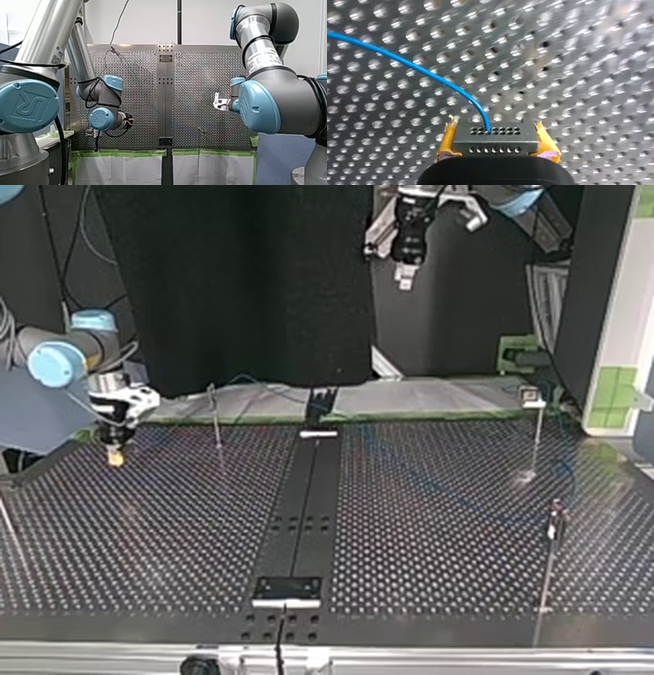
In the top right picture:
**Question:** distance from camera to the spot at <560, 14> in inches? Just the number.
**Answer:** 6.5

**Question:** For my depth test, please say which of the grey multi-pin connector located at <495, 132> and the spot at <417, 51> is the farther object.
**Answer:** spot at <417, 51>

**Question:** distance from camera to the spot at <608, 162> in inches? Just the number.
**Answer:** 8.9

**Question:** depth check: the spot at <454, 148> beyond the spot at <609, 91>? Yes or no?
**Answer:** No.

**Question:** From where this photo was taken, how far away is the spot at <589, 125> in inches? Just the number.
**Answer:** 8.1

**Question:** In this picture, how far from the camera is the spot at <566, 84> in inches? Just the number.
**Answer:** 7.5

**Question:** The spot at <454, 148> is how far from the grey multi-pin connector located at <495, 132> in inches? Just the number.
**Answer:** 0.9

